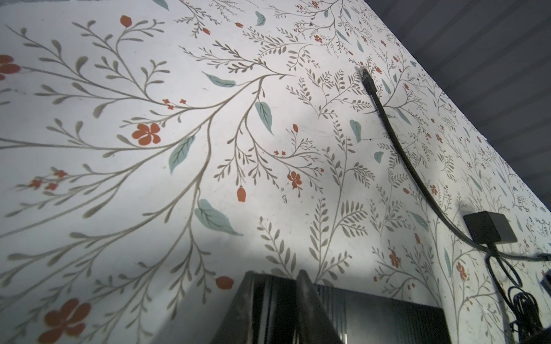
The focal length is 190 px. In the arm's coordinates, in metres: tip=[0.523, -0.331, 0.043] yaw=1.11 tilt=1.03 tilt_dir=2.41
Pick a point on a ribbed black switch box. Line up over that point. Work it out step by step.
Ribbed black switch box: at (488, 226)
Where the gripper would land: (255, 284)
Error right in the picture: about 0.293 m
Error up in the picture: about 0.056 m
Picture right, in the arm's axes = (cos(yaw), sin(yaw)) = (cos(1.11), sin(1.11)) = (0.445, 0.896)
Picture up, in the arm's axes = (-sin(yaw), cos(yaw)) = (-0.896, 0.445)
Move = error right * picture right + error up * picture up = 0.293 * (0.445, 0.896) + 0.056 * (-0.896, 0.445) = (0.080, 0.287) m
Goal = tip + move = (0.523, -0.331) + (0.080, 0.287) = (0.603, -0.044) m
Length of the move = sqrt(0.080^2 + 0.287^2) = 0.298 m
Lined up already (within 0.02 m)? 0.298 >= 0.02, so no
